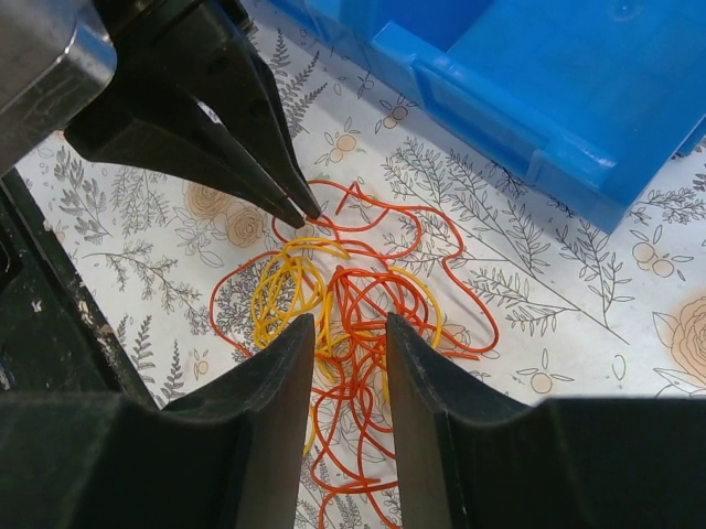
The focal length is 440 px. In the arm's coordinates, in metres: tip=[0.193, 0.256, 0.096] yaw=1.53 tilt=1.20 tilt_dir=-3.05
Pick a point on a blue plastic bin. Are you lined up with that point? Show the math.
Blue plastic bin: at (577, 93)
Going straight down, the gripper lands at: (403, 352)
Error right in the image ≈ 0.100 m
Error up in the image ≈ 0.130 m
Image right, in the arm's axes = (cos(yaw), sin(yaw)) = (cos(1.53), sin(1.53)) = (0.041, 0.999)
Image up, in the arm's axes = (-sin(yaw), cos(yaw)) = (-0.999, 0.041)
Move = error right × image right + error up × image up = 0.100 × (0.041, 0.999) + 0.130 × (-0.999, 0.041) = (-0.126, 0.105) m
New position = tip + move = (0.193, 0.256) + (-0.126, 0.105) = (0.067, 0.361) m
Length of the move = √((-0.126)² + 0.105²) = 0.164 m
Lined up (within 0.02 m)? 0.164 ≥ 0.02, so no
